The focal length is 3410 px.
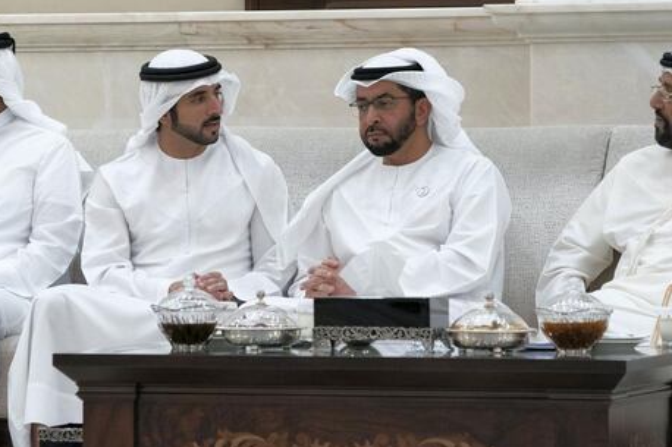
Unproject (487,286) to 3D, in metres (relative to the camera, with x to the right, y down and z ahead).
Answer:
(0.43, 0.18, 9.63)

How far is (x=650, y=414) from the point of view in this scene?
769 centimetres

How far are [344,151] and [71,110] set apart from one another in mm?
1854

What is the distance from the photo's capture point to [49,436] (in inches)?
312

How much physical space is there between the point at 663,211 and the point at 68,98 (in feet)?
10.1

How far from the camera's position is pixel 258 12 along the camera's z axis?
1185 centimetres

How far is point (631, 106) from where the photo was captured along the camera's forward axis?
1086 cm

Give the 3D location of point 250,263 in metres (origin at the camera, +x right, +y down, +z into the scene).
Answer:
(-0.26, 0.12, 10.18)

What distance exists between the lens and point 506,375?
23.7 feet

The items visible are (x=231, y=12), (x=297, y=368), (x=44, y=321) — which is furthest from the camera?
(x=231, y=12)

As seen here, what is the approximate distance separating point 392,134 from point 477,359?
2.67m

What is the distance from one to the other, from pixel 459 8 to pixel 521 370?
5.01 metres

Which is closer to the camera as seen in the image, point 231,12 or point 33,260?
point 33,260

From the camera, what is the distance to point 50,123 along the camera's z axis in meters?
10.6

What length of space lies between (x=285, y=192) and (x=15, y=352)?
122cm

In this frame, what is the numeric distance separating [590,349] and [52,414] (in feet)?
6.73

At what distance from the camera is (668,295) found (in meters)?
8.42

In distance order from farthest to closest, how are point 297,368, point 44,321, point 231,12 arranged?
point 231,12
point 44,321
point 297,368

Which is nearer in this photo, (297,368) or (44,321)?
(297,368)

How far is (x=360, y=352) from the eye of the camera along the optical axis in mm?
7607

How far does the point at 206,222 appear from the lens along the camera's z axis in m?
10.1

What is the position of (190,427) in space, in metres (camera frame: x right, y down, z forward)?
(-0.32, 0.45, 7.55)
